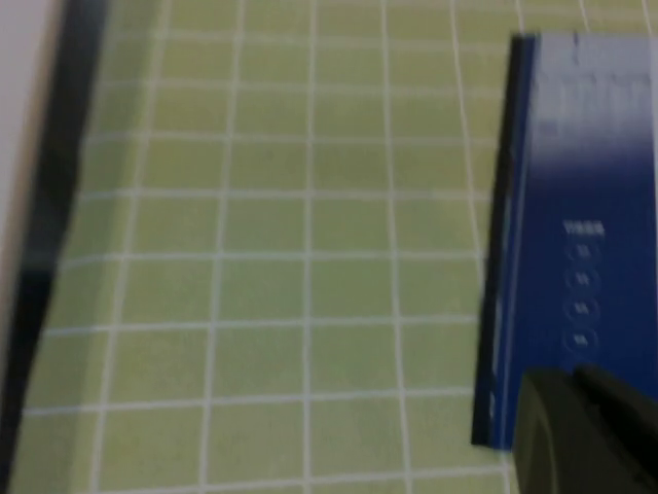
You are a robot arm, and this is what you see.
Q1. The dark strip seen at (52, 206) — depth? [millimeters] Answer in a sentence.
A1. Looking through the camera, the dark strip seen at (52, 206) is about 384 millimeters away.

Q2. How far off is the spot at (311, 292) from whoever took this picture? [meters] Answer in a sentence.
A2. The estimated depth of the spot at (311, 292) from the camera is 0.358 meters.

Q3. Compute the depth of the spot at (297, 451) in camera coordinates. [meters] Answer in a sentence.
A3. Along the camera's viewing axis, the spot at (297, 451) is 0.319 meters out.

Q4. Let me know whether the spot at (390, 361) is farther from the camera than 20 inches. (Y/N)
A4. N

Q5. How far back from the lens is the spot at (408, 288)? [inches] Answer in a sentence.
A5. Relative to the camera, the spot at (408, 288) sits at a depth of 14.4 inches.

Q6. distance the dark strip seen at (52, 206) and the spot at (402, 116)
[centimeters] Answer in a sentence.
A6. The dark strip seen at (52, 206) and the spot at (402, 116) sit about 23.2 centimeters from each other.

